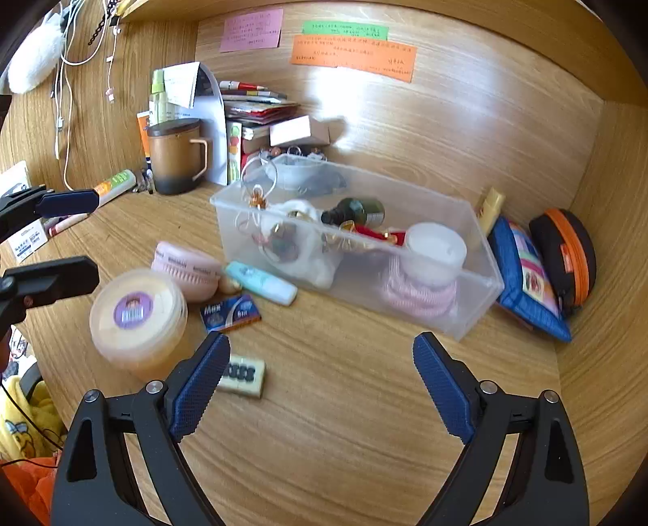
(1) Of the white domino-like tile located at (242, 374) and the brown lidded mug located at (175, 156), which sits deeper in the scene? Tell me briefly.
Solution: The brown lidded mug sits farther back.
(2) How far away does the blue pouch located at (526, 283) sit from the point where this was shot? No need to be exact. Tell me briefly.
Solution: Close to 8 inches.
(3) Pick the farther one: the white-lidded jar located at (435, 247) or the dark bottle located at (358, 211). Tell me briefly.
Solution: That would be the dark bottle.
(4) Is the distance from the camera to the pink case located at (188, 269) smaller than the distance from the camera to the blue packet located at (230, 314)?
Solution: Yes.
(5) Pick the farther one: the mint tube located at (263, 281) or the purple label located at (135, 320). Tell me briefly.
Solution: It's the mint tube.
